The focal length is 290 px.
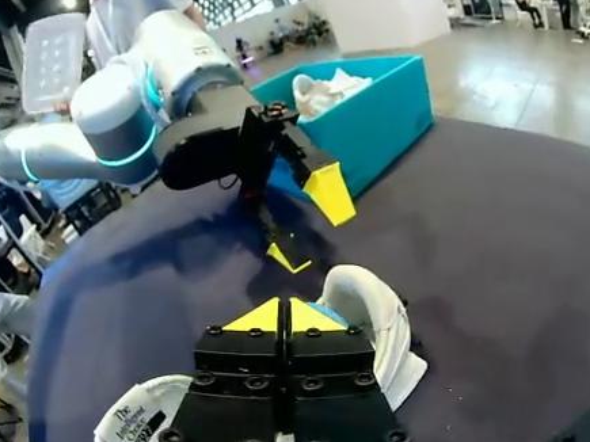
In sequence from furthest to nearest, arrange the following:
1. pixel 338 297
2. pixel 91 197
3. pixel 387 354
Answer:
pixel 91 197 → pixel 338 297 → pixel 387 354

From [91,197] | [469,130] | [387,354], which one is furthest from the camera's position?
[91,197]

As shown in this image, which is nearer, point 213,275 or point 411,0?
point 213,275

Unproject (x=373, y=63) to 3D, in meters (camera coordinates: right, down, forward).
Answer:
(0.160, -0.311, 0.491)

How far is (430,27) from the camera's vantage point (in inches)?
175.12

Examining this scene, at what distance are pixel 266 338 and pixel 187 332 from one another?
0.287 m

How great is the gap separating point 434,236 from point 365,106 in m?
0.194

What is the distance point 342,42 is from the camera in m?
5.268

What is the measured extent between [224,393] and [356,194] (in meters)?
0.368

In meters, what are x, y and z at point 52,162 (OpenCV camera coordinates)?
(-0.361, -0.078, 0.304)

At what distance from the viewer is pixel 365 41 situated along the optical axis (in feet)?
16.174

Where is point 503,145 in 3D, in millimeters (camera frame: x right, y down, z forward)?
(345, -114, 365)

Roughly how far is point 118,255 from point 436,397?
23.66 inches

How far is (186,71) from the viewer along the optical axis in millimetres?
239

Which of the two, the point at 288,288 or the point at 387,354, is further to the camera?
the point at 288,288

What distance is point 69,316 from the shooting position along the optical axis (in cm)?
41.7

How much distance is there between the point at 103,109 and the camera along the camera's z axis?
0.247 metres

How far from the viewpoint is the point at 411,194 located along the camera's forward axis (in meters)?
0.368

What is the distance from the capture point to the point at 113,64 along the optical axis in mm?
266

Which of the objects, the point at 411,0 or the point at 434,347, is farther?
the point at 411,0

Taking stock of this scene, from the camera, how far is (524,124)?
1.614 m

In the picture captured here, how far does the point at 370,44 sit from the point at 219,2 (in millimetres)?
4547

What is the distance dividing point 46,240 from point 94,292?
414.7cm
